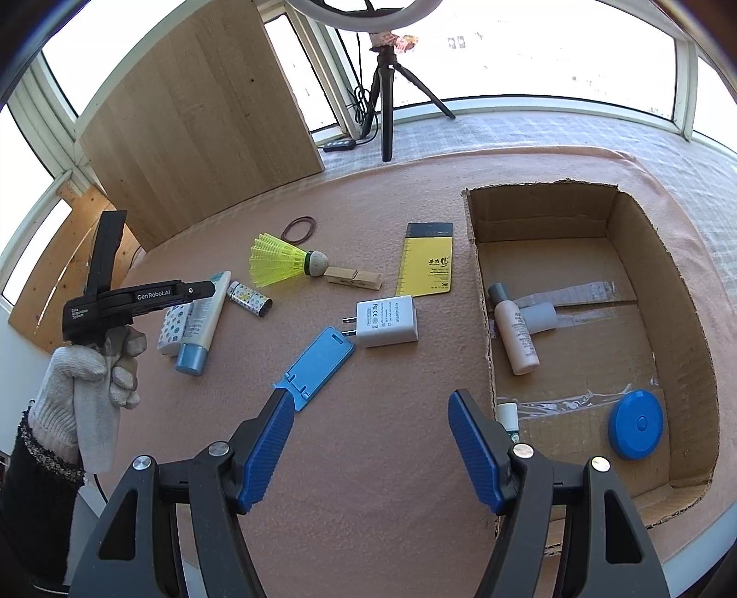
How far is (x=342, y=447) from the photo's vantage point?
20.4cm

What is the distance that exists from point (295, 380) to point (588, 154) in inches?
19.80

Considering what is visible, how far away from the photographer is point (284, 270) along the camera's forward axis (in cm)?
29.1

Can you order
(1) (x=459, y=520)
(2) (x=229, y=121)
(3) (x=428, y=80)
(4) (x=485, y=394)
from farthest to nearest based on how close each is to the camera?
(3) (x=428, y=80) > (2) (x=229, y=121) > (4) (x=485, y=394) > (1) (x=459, y=520)

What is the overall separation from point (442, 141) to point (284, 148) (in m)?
0.262

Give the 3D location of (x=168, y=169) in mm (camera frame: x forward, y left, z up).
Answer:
(413, 413, 309)

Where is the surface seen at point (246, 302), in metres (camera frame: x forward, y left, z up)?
(0.307, 0.143, 0.020)

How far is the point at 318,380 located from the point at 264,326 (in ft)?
0.332

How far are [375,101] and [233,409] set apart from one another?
0.509 m

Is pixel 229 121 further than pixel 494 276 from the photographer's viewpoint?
Yes

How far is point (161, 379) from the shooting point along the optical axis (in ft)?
1.022

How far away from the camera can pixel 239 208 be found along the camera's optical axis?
47.1 centimetres

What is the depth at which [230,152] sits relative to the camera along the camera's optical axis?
1.318 ft

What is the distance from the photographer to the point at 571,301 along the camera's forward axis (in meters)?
0.195

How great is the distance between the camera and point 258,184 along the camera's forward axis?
454 mm

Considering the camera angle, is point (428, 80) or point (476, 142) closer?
point (476, 142)

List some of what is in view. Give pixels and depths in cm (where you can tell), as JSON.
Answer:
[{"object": "bottle", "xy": [516, 331], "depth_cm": 18.2}, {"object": "round blue case", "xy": [638, 430]}, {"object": "blue stand", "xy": [318, 364], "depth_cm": 24.3}]

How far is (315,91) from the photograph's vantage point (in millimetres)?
428
